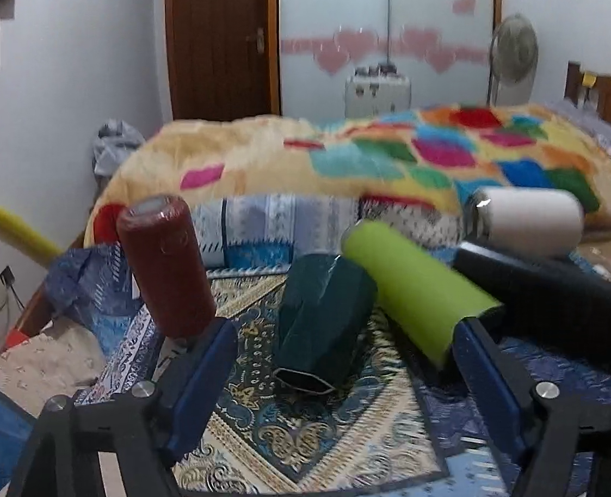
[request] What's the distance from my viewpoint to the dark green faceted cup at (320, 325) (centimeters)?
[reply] 21.4 centimeters.
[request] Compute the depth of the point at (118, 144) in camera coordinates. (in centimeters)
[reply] 149.0 centimeters.
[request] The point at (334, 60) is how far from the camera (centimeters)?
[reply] 184.7 centimeters.
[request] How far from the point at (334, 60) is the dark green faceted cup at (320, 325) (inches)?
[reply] 80.3 inches.
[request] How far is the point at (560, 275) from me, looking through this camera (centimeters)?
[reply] 21.8 centimeters.
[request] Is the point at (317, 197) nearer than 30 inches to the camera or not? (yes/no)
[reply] Yes.
